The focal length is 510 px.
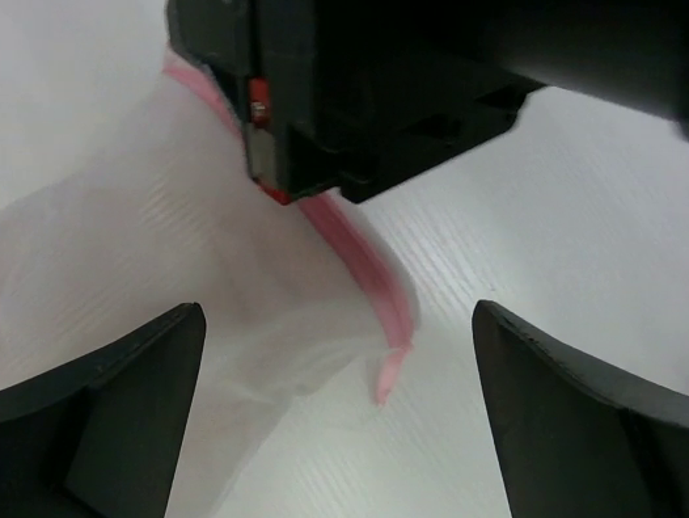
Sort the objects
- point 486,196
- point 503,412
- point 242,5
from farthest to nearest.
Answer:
point 486,196 → point 503,412 → point 242,5

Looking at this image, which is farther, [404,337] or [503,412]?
[404,337]

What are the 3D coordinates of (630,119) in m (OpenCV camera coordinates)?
(0.192, -0.093, 0.344)

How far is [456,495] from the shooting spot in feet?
1.01

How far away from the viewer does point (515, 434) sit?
0.12 m

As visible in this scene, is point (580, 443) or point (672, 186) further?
point (672, 186)

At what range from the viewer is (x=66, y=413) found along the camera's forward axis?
7.6 centimetres

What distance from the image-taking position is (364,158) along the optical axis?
76 millimetres

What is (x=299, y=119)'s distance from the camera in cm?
6.5

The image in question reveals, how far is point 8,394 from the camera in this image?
0.08 metres

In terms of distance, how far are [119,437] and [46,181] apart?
10.30 inches

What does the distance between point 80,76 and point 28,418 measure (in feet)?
0.99

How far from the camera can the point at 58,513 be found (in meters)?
0.07

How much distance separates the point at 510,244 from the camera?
1.071ft

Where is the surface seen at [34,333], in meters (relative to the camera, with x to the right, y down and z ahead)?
(-0.176, 0.042, 0.285)

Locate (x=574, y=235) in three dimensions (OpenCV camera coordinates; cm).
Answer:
(14.8, -1.5, 33.2)

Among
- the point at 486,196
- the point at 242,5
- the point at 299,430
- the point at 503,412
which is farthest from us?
the point at 486,196

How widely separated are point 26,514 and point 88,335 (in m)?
0.24

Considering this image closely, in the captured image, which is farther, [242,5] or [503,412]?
[503,412]

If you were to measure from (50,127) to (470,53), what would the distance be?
31.3 centimetres

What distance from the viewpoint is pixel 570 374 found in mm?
91

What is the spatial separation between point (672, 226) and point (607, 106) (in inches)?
3.55

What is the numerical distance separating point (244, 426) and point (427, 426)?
0.11 meters
